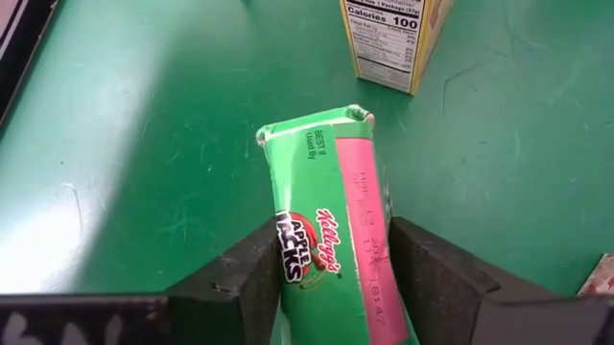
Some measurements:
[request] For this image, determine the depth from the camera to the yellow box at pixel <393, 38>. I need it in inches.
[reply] 6.1 inches.
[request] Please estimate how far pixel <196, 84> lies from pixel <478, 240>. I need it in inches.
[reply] 9.3 inches.
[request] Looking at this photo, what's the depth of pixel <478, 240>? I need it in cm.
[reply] 19.2 centimeters.
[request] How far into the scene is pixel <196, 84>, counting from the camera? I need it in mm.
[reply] 255 millimeters.
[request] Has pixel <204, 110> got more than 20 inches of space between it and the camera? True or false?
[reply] False.
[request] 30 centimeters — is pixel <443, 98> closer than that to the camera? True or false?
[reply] True.
